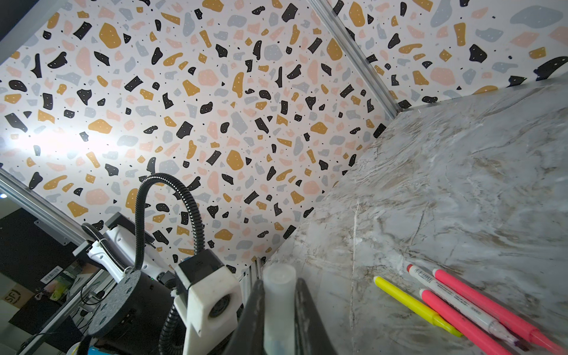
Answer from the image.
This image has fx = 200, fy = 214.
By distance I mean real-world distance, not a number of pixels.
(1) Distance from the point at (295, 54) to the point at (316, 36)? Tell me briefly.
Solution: Estimated: 9 cm.
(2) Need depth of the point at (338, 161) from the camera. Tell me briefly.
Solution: It's about 76 cm away.
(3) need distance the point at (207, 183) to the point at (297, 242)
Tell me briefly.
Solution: About 36 cm apart.
